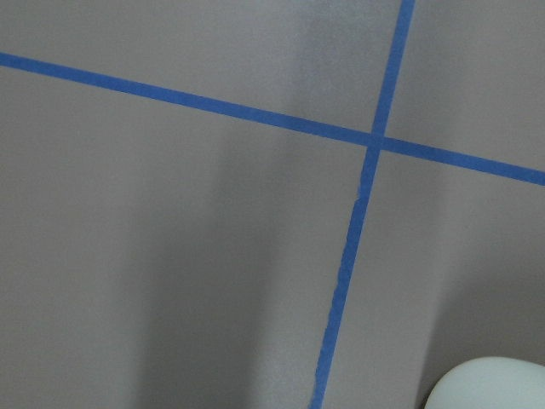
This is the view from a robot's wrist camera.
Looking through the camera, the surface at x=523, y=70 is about 29.2 cm away.
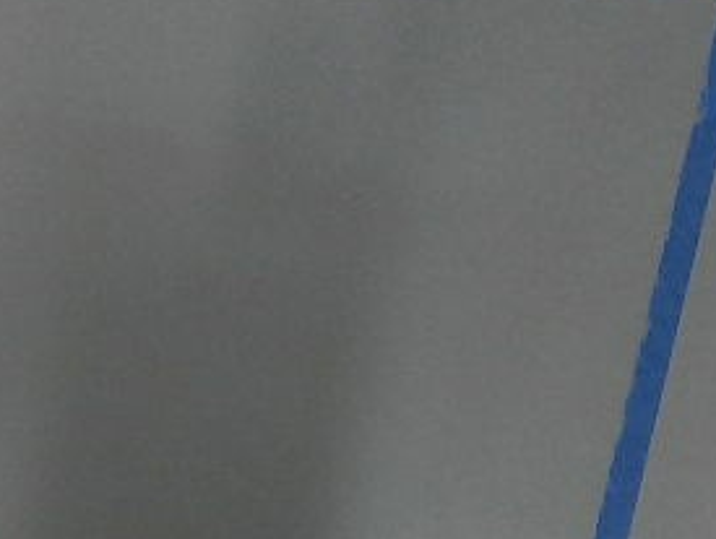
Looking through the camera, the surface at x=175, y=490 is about 36.8 cm away.
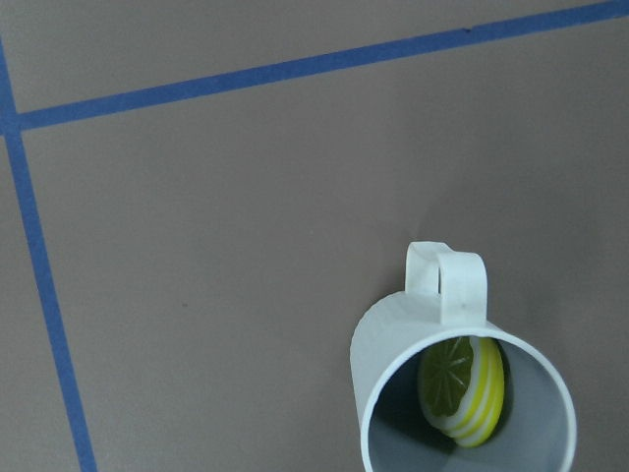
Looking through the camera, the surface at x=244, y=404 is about 27.4 cm away.
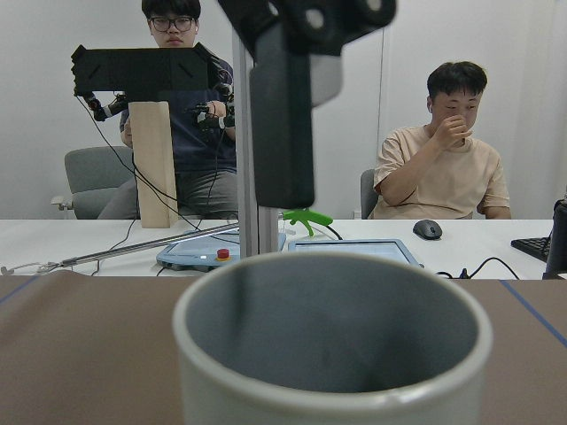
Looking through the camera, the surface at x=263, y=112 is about 18.8 cm away.
